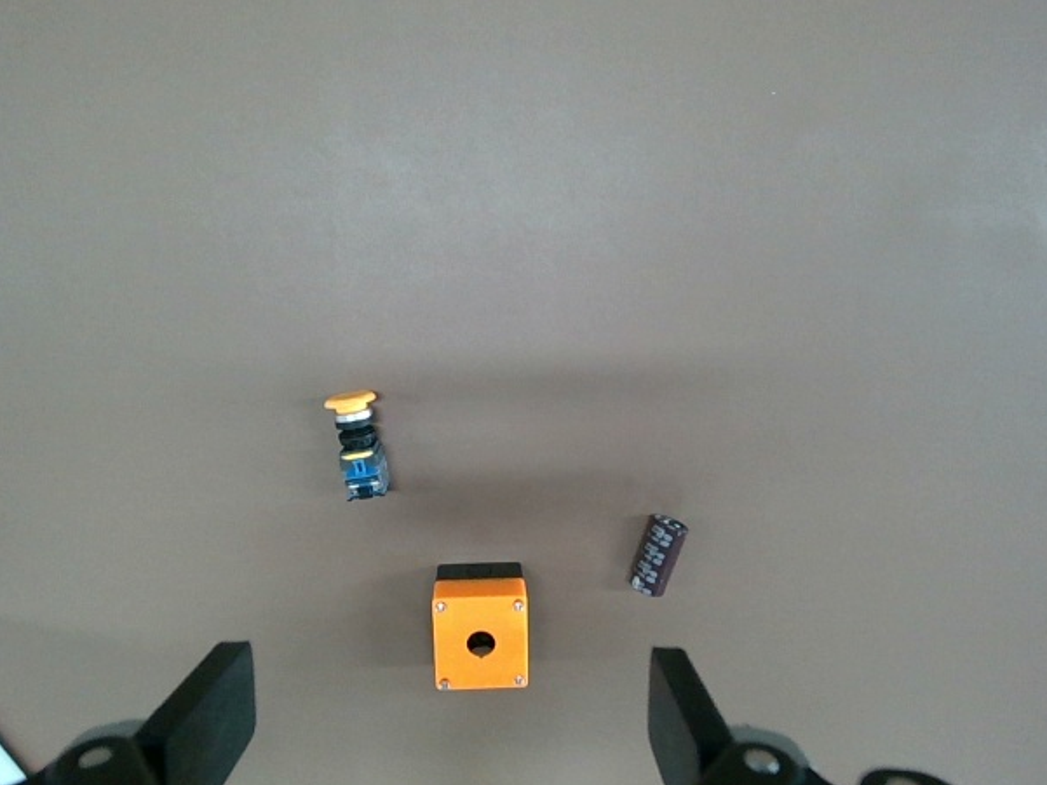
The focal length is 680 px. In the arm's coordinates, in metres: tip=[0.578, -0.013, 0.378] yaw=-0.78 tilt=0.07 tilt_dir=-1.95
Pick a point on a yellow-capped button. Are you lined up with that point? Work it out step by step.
Yellow-capped button: pixel (345, 402)
Where the gripper would land: (471, 408)
Offset right in the picture ~ -0.093 m
Offset up in the picture ~ 0.010 m
Picture right, in the arm's axes = (cos(yaw), sin(yaw)) = (cos(-0.78), sin(-0.78)) = (0.711, -0.703)
Picture up, in the arm's axes = (-sin(yaw), cos(yaw)) = (0.703, 0.711)
Move = offset right * picture right + offset up * picture up = -0.093 * (0.711, -0.703) + 0.010 * (0.703, 0.711) = (-0.059, 0.072) m
New position = tip + move = (0.578, -0.013) + (-0.059, 0.072) = (0.519, 0.059) m
Distance to move = sqrt((-0.059)**2 + 0.072**2) = 0.093 m
Lined up (within 0.02 m)? 0.093 >= 0.02, so no
